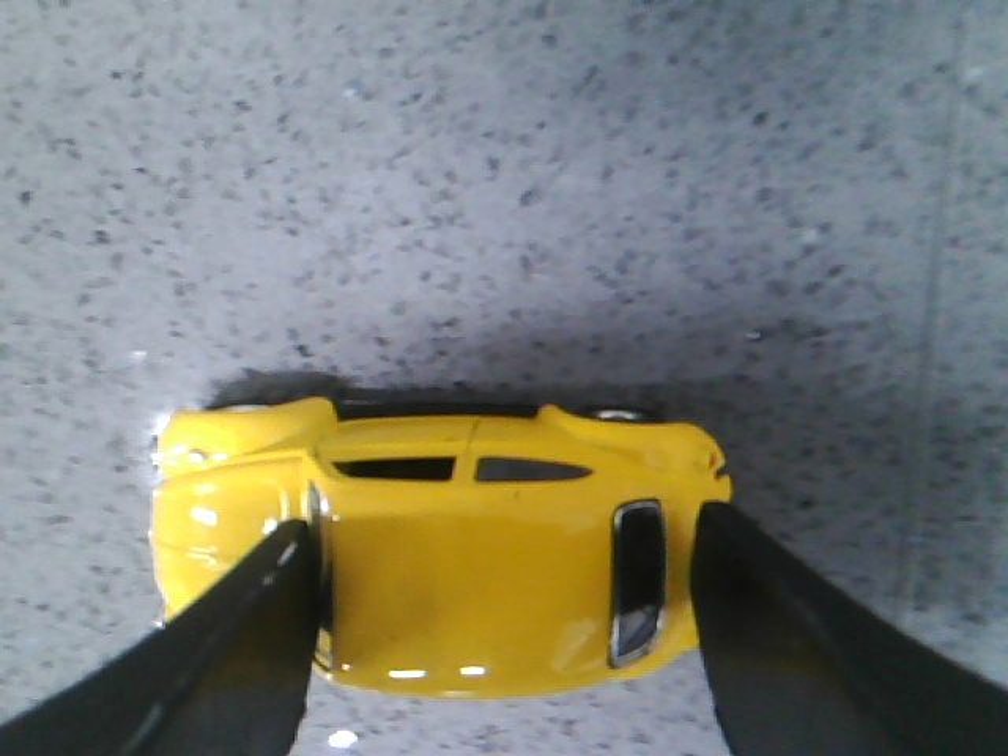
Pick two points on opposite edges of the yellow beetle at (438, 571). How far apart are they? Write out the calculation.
Real span ≈ 4.5 cm
Edge pixels: (434, 695), (444, 415)
Span in the image = √((444 − 434)² + (695 − 415)²) = 280 px
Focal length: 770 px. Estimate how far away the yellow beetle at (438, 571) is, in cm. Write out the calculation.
Distance = focal length × real span / span in the image = 770 × 4.5 / 280 = 12.4 cm
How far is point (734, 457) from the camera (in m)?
0.15
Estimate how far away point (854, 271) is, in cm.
14.5
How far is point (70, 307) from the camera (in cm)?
15.1
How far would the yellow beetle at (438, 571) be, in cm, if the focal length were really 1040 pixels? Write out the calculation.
Distance = focal length × real span / span in the image = 1040 × 4.5 / 280 = 16.7 cm
